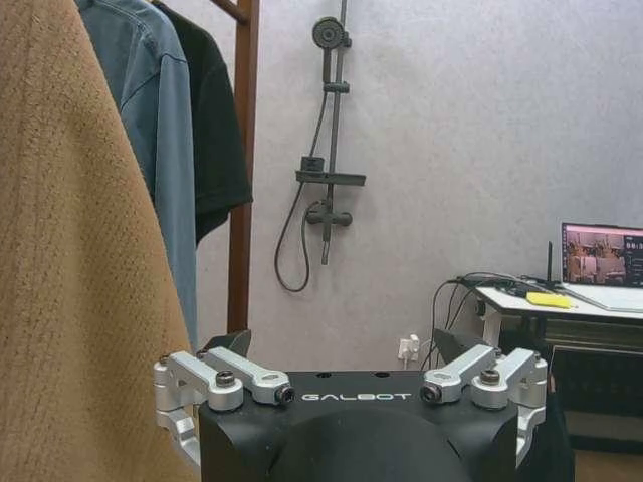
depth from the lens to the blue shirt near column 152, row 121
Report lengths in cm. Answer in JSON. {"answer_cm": 39}
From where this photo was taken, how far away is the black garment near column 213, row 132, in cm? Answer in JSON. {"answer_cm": 48}
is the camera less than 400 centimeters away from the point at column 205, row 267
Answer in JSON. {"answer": true}
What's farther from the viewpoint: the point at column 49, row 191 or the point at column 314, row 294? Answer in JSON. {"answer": "point at column 314, row 294"}
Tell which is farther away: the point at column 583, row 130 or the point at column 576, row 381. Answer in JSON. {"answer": "point at column 583, row 130"}
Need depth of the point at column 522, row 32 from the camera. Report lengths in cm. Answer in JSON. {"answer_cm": 156}
